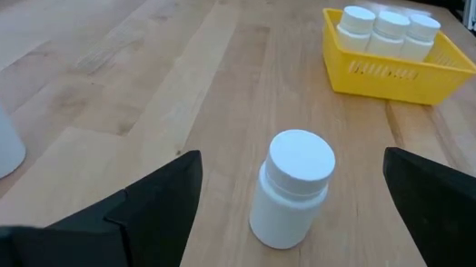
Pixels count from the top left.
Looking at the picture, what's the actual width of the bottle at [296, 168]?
approximately 0.037 m
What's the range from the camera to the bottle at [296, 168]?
approximately 0.147 m
